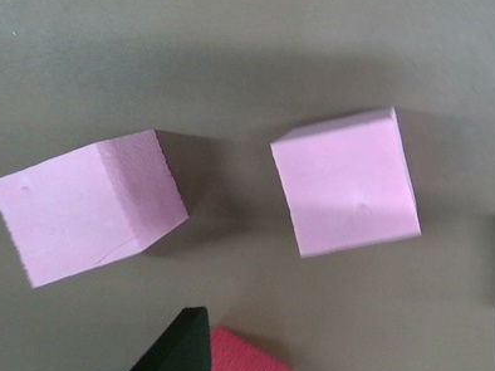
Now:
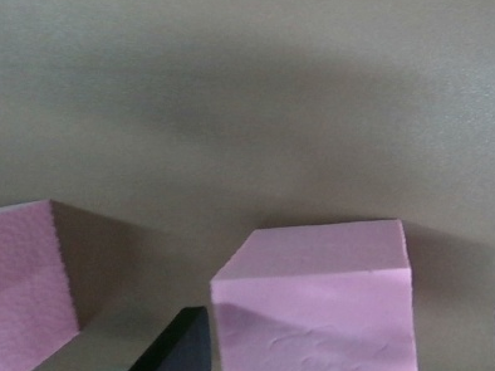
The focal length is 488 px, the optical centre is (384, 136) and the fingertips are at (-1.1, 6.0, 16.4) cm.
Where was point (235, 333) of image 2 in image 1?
[292, 174]
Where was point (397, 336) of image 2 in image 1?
[393, 161]
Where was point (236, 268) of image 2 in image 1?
[286, 138]
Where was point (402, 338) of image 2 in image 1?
[395, 163]
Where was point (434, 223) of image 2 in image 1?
[417, 107]
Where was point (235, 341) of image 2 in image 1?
[292, 179]
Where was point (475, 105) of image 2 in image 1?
[434, 15]
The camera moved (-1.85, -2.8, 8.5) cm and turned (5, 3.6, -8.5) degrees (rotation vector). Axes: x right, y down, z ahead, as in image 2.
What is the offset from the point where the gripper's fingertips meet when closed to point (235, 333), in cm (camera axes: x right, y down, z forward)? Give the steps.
Match in image 1: (292, 174)
Lens distortion: small
Without the rotation = (292, 174) rotated by (-5, -3.6, 8.5) degrees = (251, 201)
Disparity in y = 201 - 333 = -132 px
Pixels from centre = 201 - 136 = 65 px
Depth = (focal length * move down - pixels from centre * move ahead) / disparity = (488 * (-2.8) - 65 * 8.5) / (-132) = (-1366.4 - 552.5) / (-132) = -1918.9 / (-132) = 14.5 cm
Right of the camera = (x - centre x) * depth / focal length = (235 - 384) * 14.5 / 488 = -4.4 cm
Down from the camera = (y - centre y) * depth / focal length = (333 - 136) * 14.5 / 488 = 5.9 cm
Offset = (right, down, depth) - fingertips = (-4.4, 5.9, 14.5) - (-1.1, 6.0, 16.4) = (-3.3, -0.1, -1.9) cm
Between the fingers? maybe
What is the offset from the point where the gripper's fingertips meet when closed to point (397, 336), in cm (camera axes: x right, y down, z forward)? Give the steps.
Match in image 1: (393, 161)
Lens distortion: small
Without the rotation = (393, 161) rotated by (-5, -3.6, 8.5) degrees = (355, 203)
Disparity in y = 203 - 336 = -133 px
Pixels from centre = 203 - 136 = 67 px
Depth = (focal length * move down - pixels from centre * move ahead) / disparity = (488 * (-2.8) - 67 * 8.5) / (-133) = (-1366.4 - 569.5) / (-133) = -1935.9 / (-133) = 14.6 cm
Right of the camera = (x - centre x) * depth / focal length = (397 - 384) * 14.6 / 488 = 0.4 cm
Down from the camera = (y - centre y) * depth / focal length = (336 - 136) * 14.6 / 488 = 6.0 cm
Offset = (right, down, depth) - fingertips = (0.4, 6.0, 14.6) - (-1.1, 6.0, 16.4) = (1.5, 0.0, -1.8) cm
Between the fingers? yes
